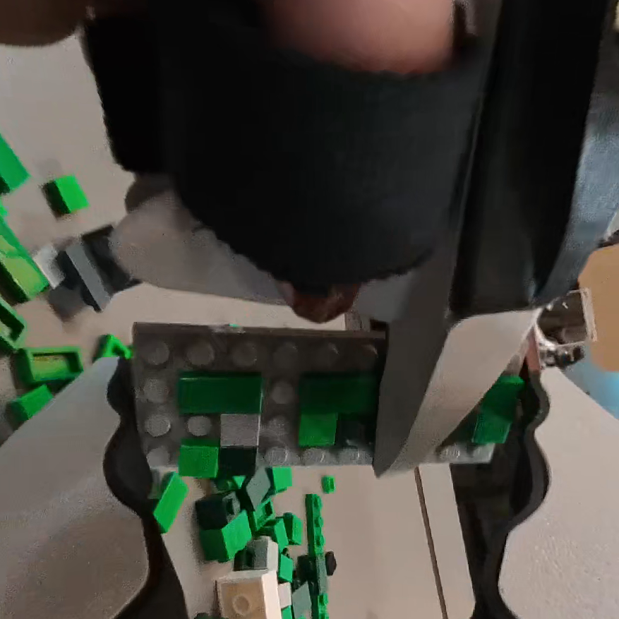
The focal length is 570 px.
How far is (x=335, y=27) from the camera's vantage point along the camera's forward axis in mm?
54

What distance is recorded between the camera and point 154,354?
10.7cm

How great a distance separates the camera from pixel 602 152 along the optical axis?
61 mm

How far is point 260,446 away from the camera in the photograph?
116 millimetres

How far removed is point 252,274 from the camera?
0.084 metres

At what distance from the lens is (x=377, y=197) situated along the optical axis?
0.201 ft

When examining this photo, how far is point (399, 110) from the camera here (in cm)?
5.7

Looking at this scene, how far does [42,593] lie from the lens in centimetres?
6.7

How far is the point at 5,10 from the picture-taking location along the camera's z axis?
7.4 cm
